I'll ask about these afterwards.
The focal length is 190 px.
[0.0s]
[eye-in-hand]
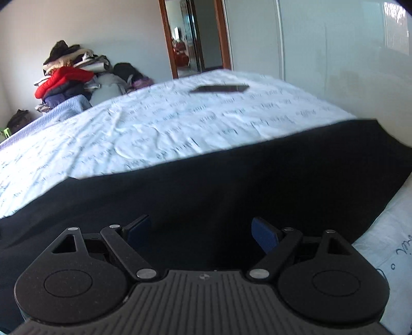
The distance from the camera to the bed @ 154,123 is 0.359m.
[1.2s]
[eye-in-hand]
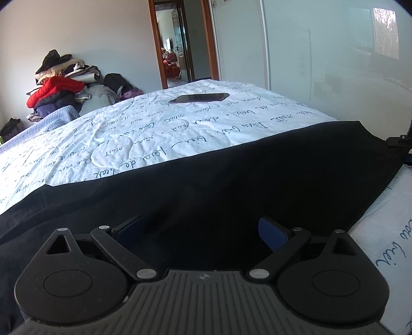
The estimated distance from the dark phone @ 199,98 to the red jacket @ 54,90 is 1.803m.
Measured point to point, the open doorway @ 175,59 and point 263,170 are 4.528m apart.
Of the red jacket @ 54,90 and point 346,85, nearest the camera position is point 346,85.
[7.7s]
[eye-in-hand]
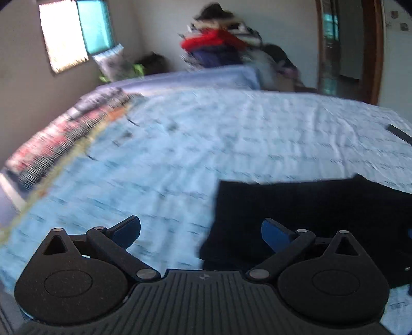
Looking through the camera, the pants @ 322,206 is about 0.289m away.
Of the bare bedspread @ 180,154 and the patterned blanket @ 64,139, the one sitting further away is the patterned blanket.
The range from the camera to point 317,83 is 2.098m.
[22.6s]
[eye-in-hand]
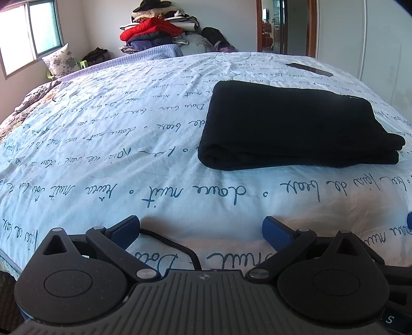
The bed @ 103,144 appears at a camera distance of 0.252m.
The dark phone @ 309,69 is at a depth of 0.502m.
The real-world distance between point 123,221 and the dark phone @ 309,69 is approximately 0.675m.
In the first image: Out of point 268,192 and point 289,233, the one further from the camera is point 268,192.
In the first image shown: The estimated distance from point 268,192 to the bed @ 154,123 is 0.268m.
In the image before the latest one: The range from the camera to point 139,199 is 0.371m.
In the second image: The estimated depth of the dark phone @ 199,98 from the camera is 0.497m.
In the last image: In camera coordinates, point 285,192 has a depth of 0.158m.
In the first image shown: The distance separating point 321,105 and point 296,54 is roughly 0.565m.
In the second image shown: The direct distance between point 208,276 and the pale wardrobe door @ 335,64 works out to 0.720m.
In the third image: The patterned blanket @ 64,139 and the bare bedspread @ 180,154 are 0.750m apart.
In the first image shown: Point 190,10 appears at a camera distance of 2.937m.
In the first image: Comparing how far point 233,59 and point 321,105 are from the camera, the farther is point 233,59.
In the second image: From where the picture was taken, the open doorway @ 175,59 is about 3.829m away.
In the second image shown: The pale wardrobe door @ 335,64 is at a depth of 0.459m.
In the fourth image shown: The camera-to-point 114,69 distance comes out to 0.761m.
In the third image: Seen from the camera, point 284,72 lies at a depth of 1.927m.
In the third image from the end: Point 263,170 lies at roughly 0.177m from the camera.
